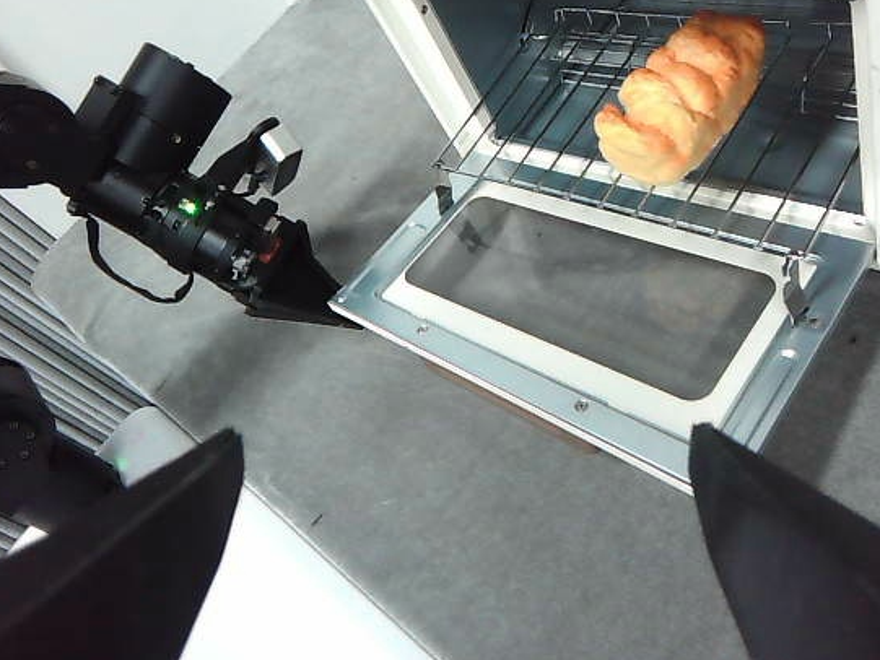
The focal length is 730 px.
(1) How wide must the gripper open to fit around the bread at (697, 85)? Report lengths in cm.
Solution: roughly 5.7 centimetres
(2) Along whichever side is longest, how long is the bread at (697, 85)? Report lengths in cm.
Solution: close to 10.6 centimetres
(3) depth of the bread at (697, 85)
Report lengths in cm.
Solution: The depth is 38.0 centimetres.
